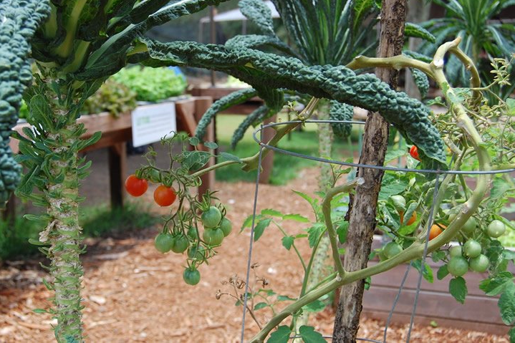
Query: How far is it from the cluster of green tomatoes at x=465, y=240 over to the metal wire ring at x=360, y=165 in cm? Answer in JSON.
Result: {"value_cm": 23.0}
